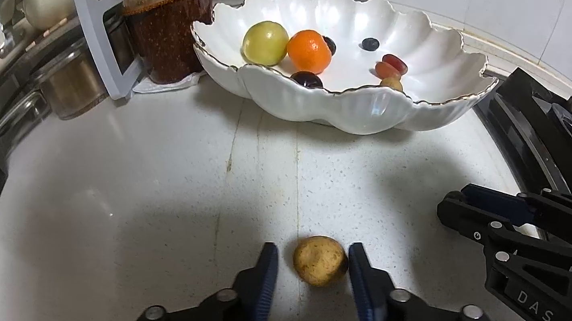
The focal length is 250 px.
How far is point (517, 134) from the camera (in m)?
0.218
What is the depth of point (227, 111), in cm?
20.5
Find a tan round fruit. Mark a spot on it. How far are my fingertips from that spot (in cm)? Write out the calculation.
Where the fingertips would meet: at (311, 250), depth ≈ 13.1 cm
Tan round fruit: at (320, 260), depth ≈ 11.2 cm
Ahead = object depth − fingertip depth = 11.2 − 13.1 = -1.9 cm
Right of the fingertips ≈ 0.4 cm
Down from the fingertips ≈ 0.0 cm
Straight-line distance = √(ahead² + right² + down²) = √((-1.9)² + 0.4² + 0.0²) = 1.9 cm
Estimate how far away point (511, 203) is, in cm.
12.1
